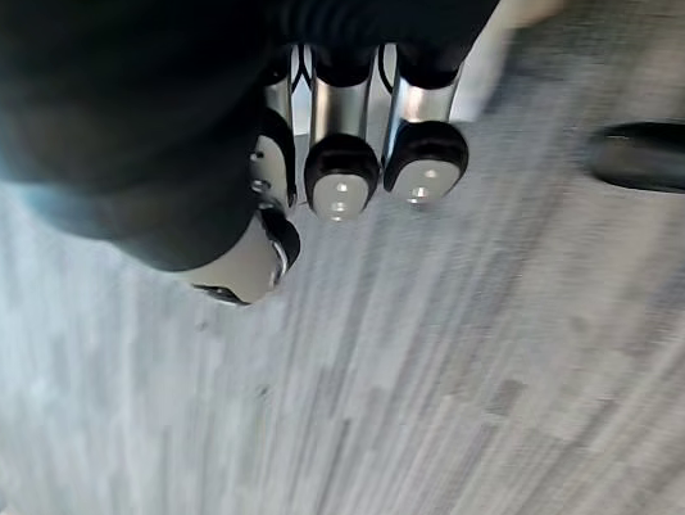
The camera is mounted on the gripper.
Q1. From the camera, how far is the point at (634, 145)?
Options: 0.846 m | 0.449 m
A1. 0.449 m

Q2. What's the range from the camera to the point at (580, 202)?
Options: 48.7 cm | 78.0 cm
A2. 48.7 cm

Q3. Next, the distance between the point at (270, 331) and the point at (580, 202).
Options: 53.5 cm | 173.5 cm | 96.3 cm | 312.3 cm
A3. 53.5 cm

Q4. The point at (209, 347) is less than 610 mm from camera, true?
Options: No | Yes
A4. No

